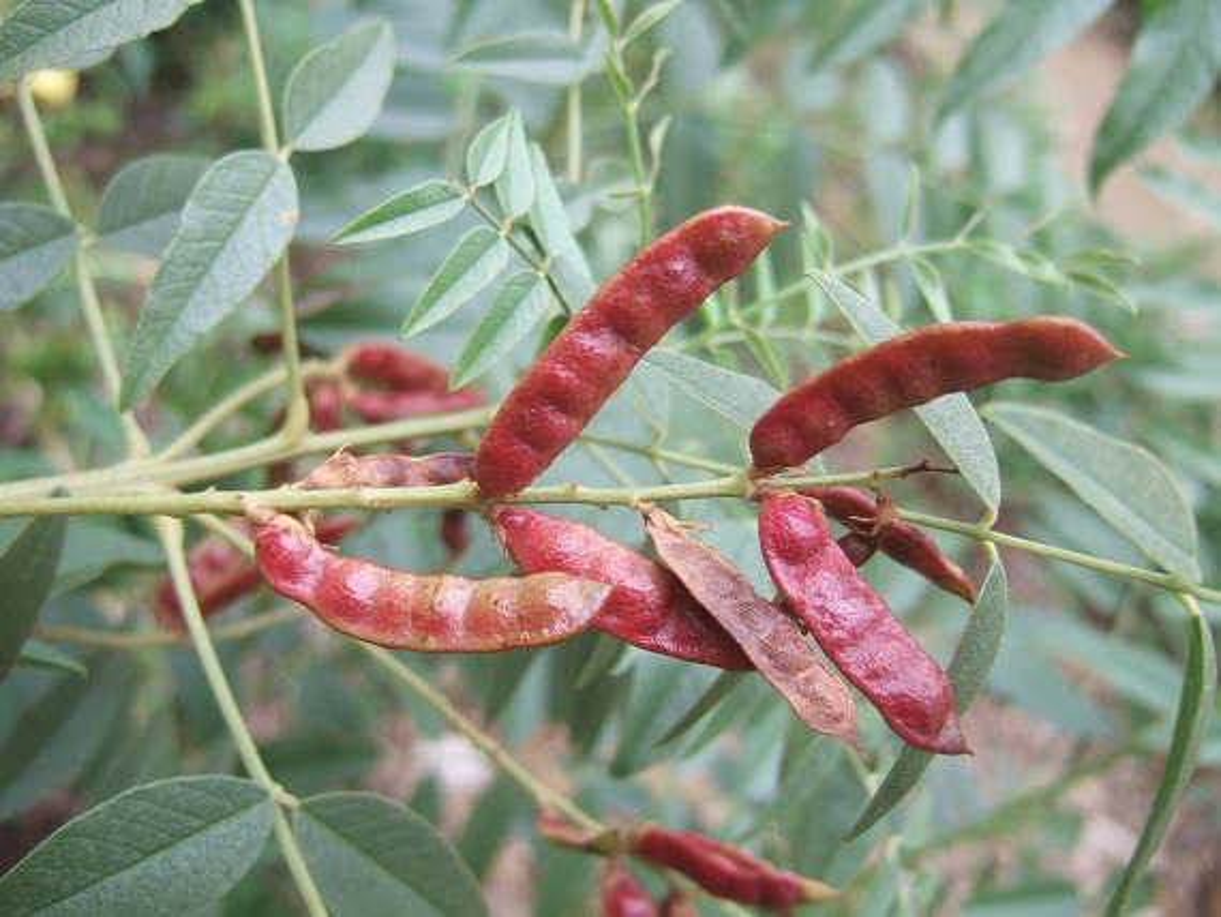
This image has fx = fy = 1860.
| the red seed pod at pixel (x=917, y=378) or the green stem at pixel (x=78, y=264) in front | The red seed pod |
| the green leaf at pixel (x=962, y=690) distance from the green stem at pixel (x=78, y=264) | 0.140 m |
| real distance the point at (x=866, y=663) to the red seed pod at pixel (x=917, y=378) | 0.030 m |
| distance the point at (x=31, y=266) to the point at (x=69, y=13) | 0.047 m |
